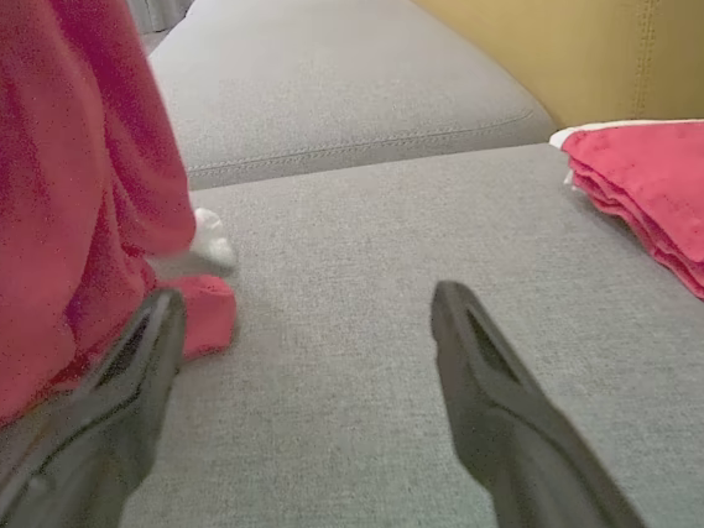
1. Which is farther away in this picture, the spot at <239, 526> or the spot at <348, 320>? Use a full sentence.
Of the two, the spot at <239, 526> and the spot at <348, 320>, the farther is the spot at <348, 320>.
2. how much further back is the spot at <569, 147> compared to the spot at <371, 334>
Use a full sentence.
With the spot at <371, 334> set to zero depth, the spot at <569, 147> sits at 3.3 inches.
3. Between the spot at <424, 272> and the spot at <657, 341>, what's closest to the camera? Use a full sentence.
In this photo, of the spot at <424, 272> and the spot at <657, 341>, the one closer to the camera is the spot at <657, 341>.
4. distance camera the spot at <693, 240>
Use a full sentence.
The spot at <693, 240> sits 11.0 inches from the camera.
